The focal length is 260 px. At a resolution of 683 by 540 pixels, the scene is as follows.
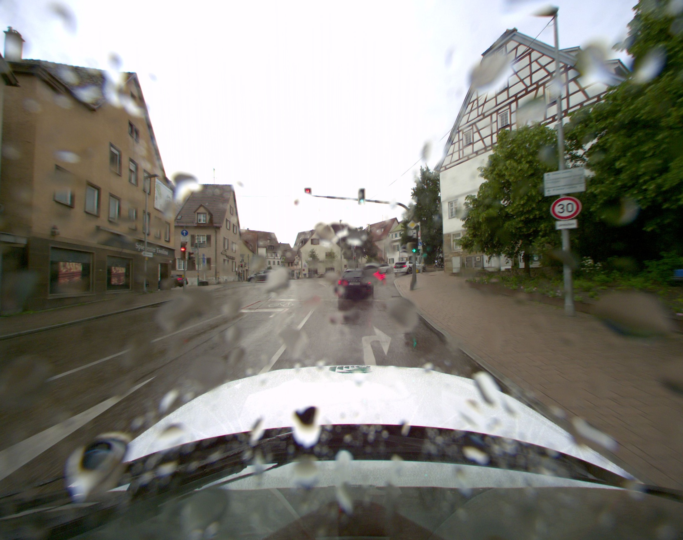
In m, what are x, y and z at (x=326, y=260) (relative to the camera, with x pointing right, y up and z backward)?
(-4.23, 1.63, -54.97)

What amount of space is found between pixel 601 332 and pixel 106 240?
20579mm

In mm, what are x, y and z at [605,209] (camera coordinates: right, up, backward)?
(8495, 1901, -8377)

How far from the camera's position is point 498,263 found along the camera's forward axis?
19.6 meters

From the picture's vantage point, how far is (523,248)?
37.9ft

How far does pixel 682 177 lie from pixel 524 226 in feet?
21.4

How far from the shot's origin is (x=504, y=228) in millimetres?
10685

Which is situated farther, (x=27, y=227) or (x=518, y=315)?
(x=27, y=227)

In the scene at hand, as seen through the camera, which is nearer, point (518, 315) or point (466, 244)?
point (518, 315)

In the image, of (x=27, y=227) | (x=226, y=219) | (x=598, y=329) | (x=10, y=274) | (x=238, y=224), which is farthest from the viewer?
(x=238, y=224)

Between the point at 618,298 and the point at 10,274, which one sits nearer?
the point at 618,298

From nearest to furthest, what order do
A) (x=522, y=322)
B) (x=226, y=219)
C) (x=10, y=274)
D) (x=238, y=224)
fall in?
(x=522, y=322) → (x=10, y=274) → (x=226, y=219) → (x=238, y=224)

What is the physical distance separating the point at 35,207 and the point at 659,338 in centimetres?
1910

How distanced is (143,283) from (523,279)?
2215cm

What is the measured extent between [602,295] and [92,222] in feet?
70.4

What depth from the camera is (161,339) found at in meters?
5.70

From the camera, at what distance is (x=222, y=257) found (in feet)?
121

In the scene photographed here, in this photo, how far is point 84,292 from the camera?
1286cm

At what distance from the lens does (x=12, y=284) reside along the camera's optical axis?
9493mm

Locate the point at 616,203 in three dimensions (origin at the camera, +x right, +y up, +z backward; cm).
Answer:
(848, 202, -801)

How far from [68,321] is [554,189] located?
14.3m

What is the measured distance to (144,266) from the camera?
17325 millimetres

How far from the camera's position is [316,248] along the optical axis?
5468cm
